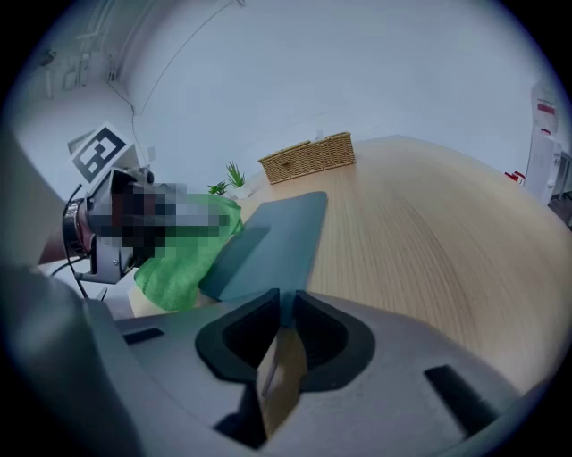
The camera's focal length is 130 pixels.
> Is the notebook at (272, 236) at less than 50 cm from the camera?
yes
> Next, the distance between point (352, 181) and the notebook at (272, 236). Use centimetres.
20.8 cm
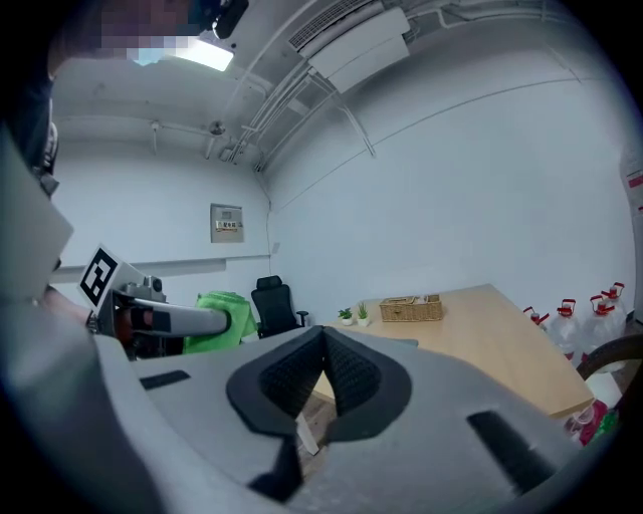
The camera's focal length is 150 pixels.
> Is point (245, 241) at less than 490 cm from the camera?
yes
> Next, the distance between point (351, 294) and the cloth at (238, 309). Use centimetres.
145.7 cm
